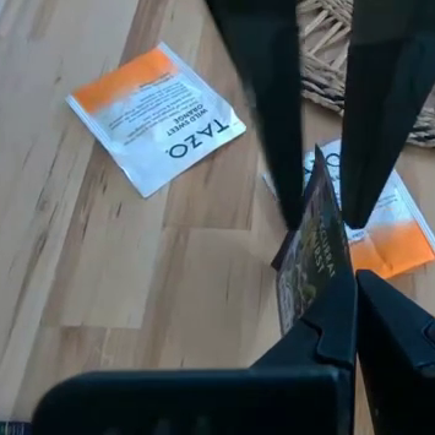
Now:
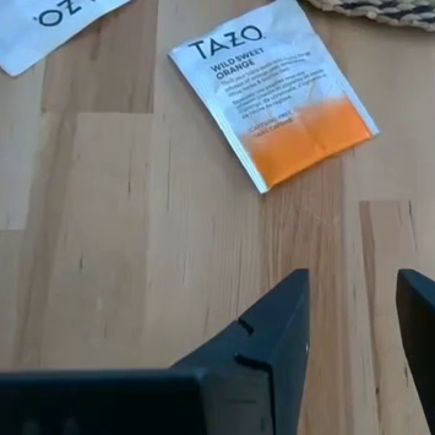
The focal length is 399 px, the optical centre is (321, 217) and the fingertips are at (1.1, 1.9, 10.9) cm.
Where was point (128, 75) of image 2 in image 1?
[231, 197]
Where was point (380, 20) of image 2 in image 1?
out of view
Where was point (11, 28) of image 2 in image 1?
[148, 159]
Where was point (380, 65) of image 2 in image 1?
out of view
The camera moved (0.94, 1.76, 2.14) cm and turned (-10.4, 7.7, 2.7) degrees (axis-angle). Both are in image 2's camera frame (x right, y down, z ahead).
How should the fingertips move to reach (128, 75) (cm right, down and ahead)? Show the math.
Same point in image 1: (231, 197)
Lens distortion: small
Corrected for the turn = (231, 197) rotated by (10.4, -7.7, -2.7) degrees = (167, 126)
Shift in y = 126 - 75 = 51 px
Pixels from centre = 126 - 217 = -91 px
Depth = (focal length * move down - pixels from centre * move ahead) / shift = (399 * 1.76 - (-91) * 2.14) / 51 = (702.24 - (-194.74)) / 51 = 896.98 / 51 = 17.6 cm
Right of the camera = (x - centre x) * depth / focal length = (128 - 321) * 17.6 / 399 = -8.5 cm
Down from the camera = (y - centre y) * depth / focal length = (75 - 217) * 17.6 / 399 = -6.3 cm
Offset = (right, down, depth) - fingertips = (-8.5, -6.3, 17.6) - (1.1, 1.9, 10.9) = (-9.6, -8.2, 6.7) cm
Between the fingers? no
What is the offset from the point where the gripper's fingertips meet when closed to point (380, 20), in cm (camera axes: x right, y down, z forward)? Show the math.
Same point in image 1: out of view, so can't triangulate
Depth ~ 19.6 cm
Right of the camera = (x - centre x) * depth / focal length = (380 - 321) * 19.6 / 399 = 2.9 cm
Down from the camera = (y - centre y) * depth / focal length = (20 - 217) * 19.6 / 399 = -9.7 cm
Offset = (right, down, depth) - fingertips = (2.9, -9.7, 19.6) - (1.1, 1.9, 10.9) = (1.8, -11.6, 8.7) cm
Between the fingers? no
